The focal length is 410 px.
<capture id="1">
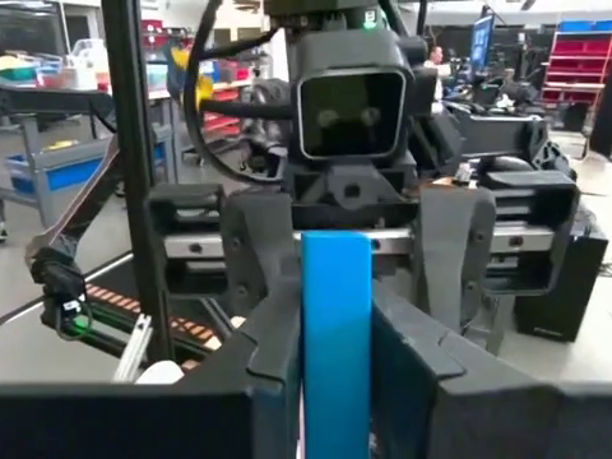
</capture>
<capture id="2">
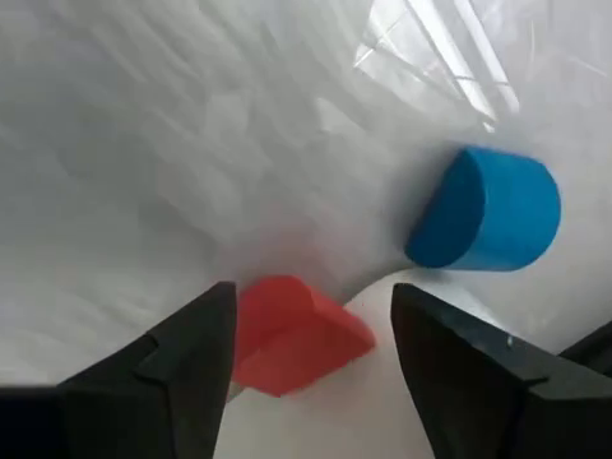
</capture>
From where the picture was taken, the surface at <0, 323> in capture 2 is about 4.5 inches away.
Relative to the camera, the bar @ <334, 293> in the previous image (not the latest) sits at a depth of 3.4 inches.
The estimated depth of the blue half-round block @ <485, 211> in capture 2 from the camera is 4.6 inches.
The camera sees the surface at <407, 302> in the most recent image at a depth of 4.2 inches.
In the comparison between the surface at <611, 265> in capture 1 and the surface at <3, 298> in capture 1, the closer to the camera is the surface at <3, 298> in capture 1.
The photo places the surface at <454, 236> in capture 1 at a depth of 6.2 inches.
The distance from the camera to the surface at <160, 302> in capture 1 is 21.7 inches.
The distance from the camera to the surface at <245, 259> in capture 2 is 5.0 inches.
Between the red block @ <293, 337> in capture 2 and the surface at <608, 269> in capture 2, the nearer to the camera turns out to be the red block @ <293, 337> in capture 2.
